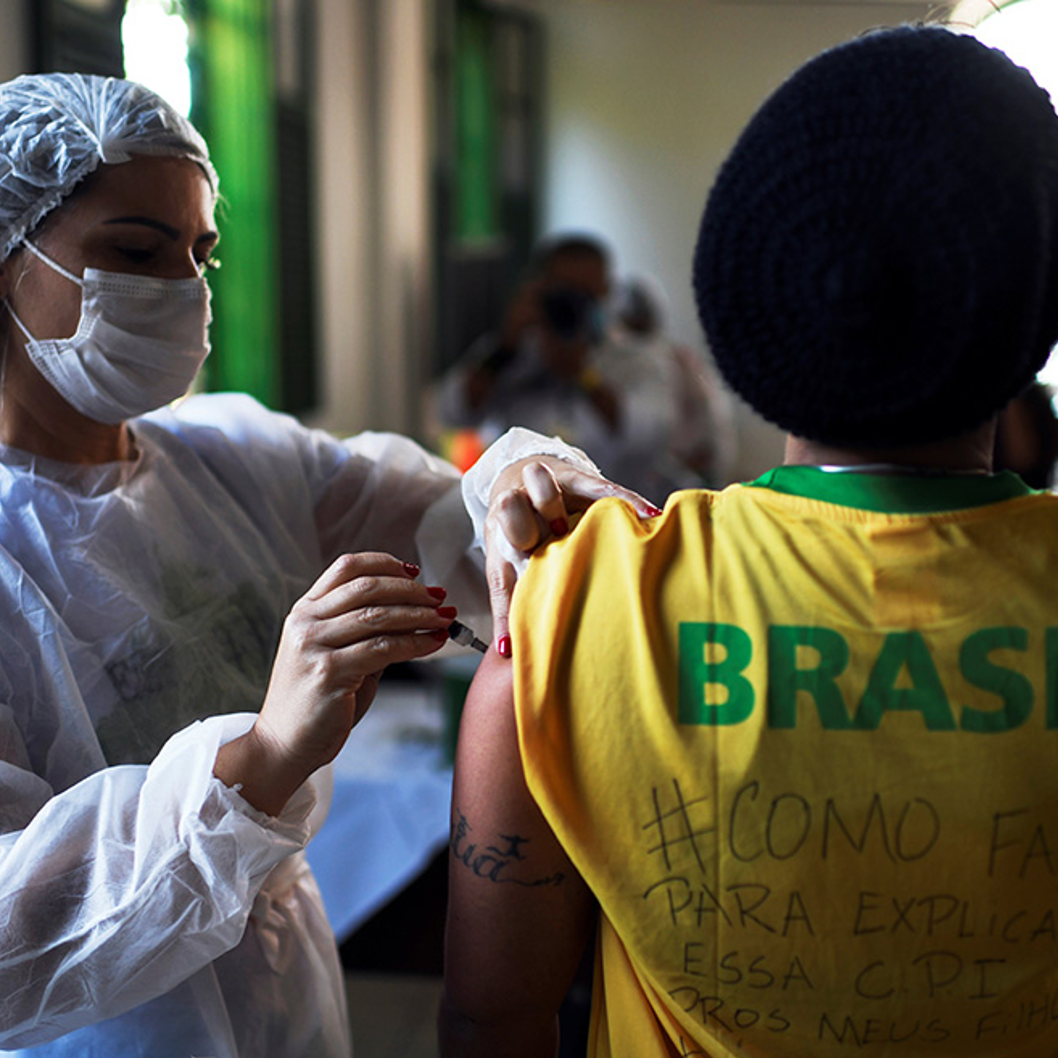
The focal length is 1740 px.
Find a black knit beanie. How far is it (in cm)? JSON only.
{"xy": [891, 242], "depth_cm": 106.1}
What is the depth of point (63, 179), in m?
1.48
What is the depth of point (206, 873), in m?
1.28
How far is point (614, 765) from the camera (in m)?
1.13
